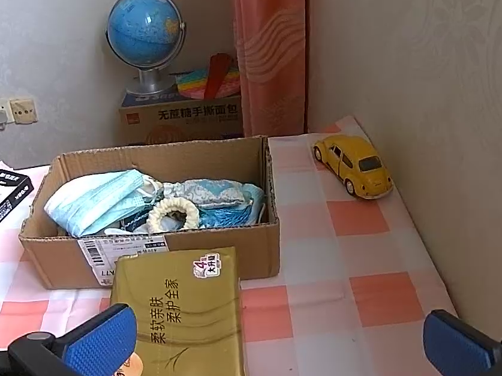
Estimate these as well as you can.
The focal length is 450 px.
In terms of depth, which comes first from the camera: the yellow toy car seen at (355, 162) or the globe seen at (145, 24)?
In the comparison between the yellow toy car seen at (355, 162) and the globe seen at (145, 24), the closer to the camera is the yellow toy car.
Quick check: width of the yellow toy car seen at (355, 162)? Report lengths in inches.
The span of the yellow toy car seen at (355, 162) from edge to edge is 2.0 in.
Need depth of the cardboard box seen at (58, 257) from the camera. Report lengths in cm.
Seen from the camera, the cardboard box seen at (58, 257) lies at a depth of 35.0 cm.
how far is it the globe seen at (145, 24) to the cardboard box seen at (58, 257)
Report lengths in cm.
The distance of the globe seen at (145, 24) from the cardboard box seen at (58, 257) is about 84.1 cm.
